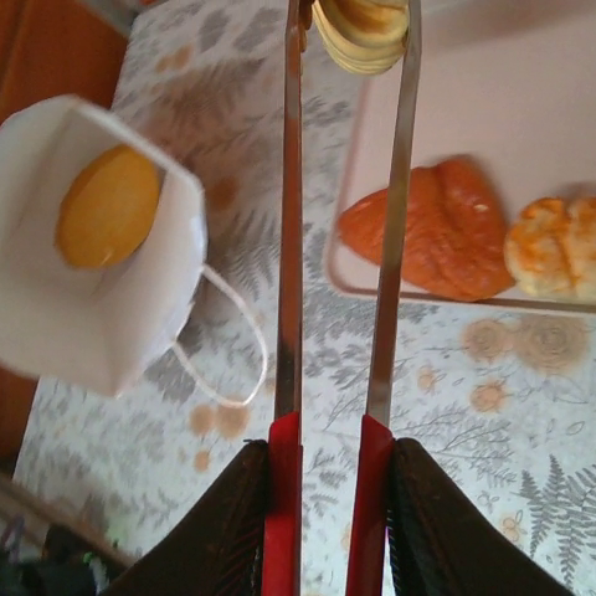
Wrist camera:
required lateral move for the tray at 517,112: right
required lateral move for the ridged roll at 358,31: right
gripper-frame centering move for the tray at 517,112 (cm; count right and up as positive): 14.2, 3.7
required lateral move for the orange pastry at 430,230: right
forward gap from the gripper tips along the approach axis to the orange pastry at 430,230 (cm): 23.9
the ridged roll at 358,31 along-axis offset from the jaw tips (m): 0.112
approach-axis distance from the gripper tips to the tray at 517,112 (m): 0.307
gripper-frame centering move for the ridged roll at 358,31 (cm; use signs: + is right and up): 1.0, 8.0
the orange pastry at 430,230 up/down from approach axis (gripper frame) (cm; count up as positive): -3.1
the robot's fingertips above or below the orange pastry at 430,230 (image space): below
